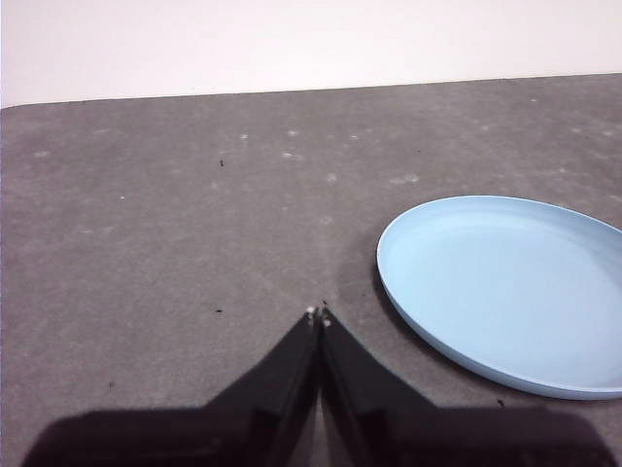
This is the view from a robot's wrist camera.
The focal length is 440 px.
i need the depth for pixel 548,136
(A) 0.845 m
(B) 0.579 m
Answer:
B
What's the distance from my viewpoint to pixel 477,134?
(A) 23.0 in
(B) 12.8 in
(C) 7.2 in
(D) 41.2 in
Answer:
A
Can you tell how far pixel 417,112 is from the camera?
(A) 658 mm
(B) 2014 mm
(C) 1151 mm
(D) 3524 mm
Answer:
A
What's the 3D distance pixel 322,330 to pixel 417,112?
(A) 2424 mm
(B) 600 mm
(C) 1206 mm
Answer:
B
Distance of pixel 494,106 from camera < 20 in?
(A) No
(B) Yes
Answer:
A
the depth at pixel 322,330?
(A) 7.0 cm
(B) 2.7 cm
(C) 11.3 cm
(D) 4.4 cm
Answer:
C
